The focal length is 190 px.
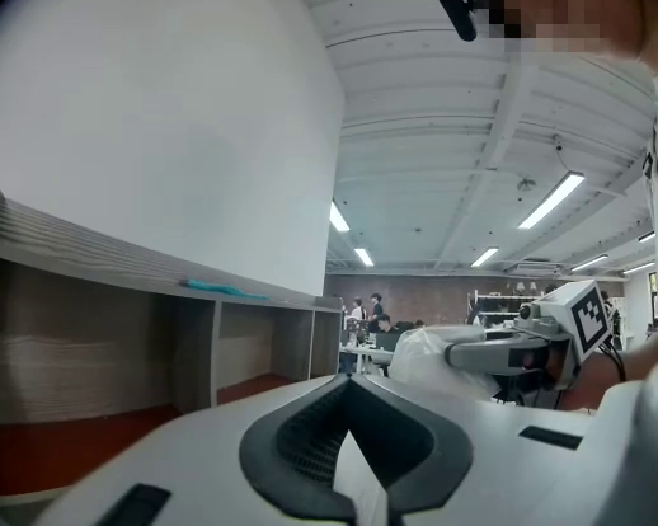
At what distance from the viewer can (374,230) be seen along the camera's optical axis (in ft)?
12.560

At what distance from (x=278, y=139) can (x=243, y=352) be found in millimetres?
670

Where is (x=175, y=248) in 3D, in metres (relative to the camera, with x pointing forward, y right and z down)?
(0.311, -0.286, -0.031)

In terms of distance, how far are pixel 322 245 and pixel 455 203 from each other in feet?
8.649

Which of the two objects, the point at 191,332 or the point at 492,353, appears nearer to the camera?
the point at 492,353

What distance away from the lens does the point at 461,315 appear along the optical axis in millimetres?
3999

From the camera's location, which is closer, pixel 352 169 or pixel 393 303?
pixel 352 169

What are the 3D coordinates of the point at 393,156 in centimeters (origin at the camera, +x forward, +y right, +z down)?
(193.9, 69.7, -120.6)

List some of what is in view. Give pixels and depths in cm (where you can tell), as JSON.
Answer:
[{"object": "pack", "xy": [428, 356], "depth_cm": 16.5}, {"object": "shelf", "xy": [131, 268]}]

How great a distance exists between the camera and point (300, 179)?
0.741m

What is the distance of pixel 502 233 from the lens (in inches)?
114.52

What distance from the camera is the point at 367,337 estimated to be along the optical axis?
2988mm

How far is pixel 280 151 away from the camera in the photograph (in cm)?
60.6

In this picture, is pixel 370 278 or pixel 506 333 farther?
pixel 370 278

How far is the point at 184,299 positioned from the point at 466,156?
2.537m

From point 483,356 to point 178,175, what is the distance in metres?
0.537

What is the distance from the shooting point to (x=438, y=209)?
2.729m

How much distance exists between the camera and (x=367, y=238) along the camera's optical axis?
421.1cm
